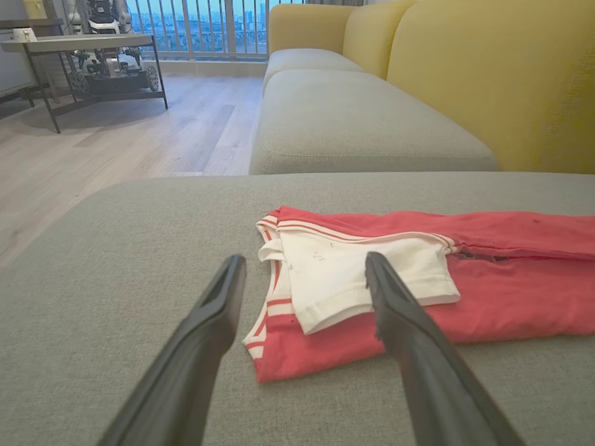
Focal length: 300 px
In this image, which is closer: the surface at (26, 109) or the surface at (515, 81)? -> The surface at (515, 81)
Find the depth of the surface at (361, 297). Give it in meters. -> 0.20m
What's the camera depth reading for the surface at (206, 45) in meters? -> 3.51m
How far away from the viewer does the surface at (175, 67) sit in meters? -> 3.44m
Give me the depth of the surface at (356, 168). Give it in meters. -> 0.63m
I need to know if the surface at (124, 173) is closer than 3m to the camera. -> Yes
